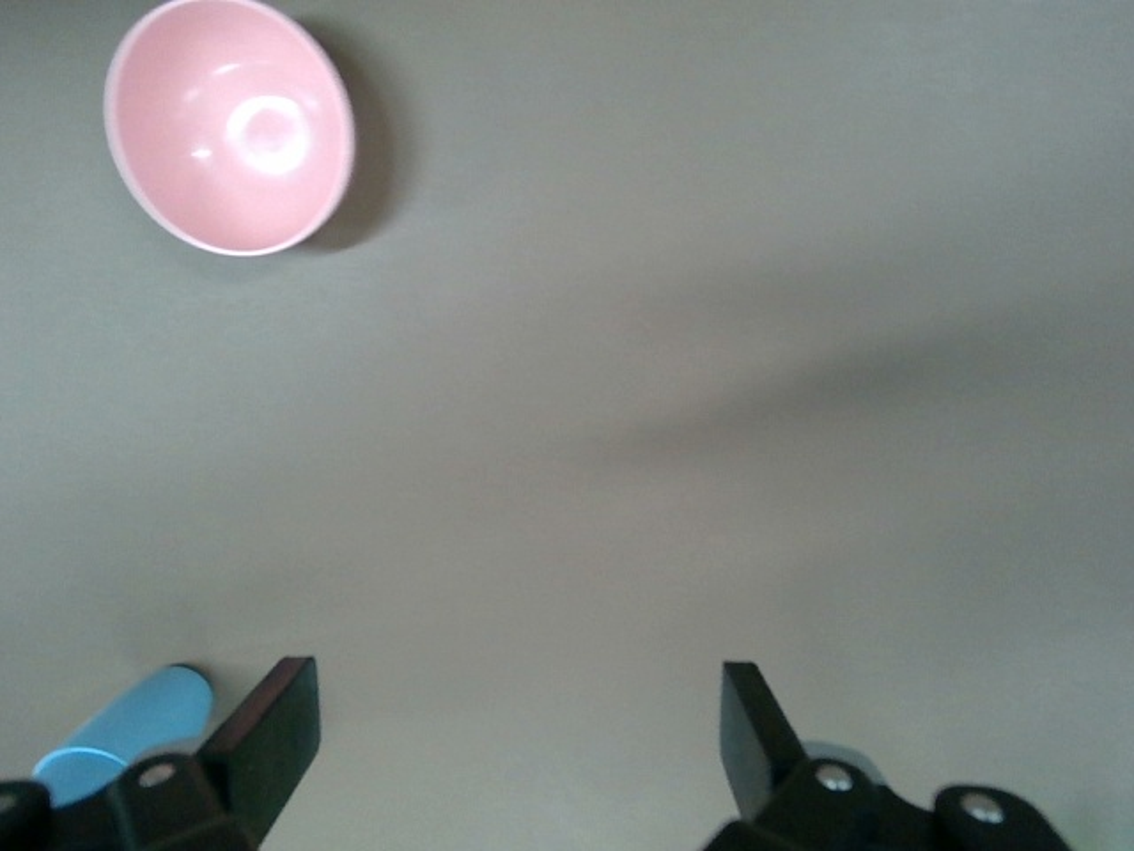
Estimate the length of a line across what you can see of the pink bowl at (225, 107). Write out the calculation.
Physical size ≈ 14.1 cm
Opposite edges: (107, 127), (353, 127)
Apparent size = 353 - 107 = 246 px
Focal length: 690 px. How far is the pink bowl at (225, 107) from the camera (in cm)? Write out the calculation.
Distance from the camera = focal length × physical size / apparent size = 690 × 14.1 / 246 = 39.5 cm
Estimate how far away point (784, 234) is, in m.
0.440
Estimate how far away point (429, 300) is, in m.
0.456
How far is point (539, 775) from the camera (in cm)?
56.3
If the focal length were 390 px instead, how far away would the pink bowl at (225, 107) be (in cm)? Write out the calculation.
Distance from the camera = focal length × physical size / apparent size = 390 × 14.1 / 246 = 22.4 cm
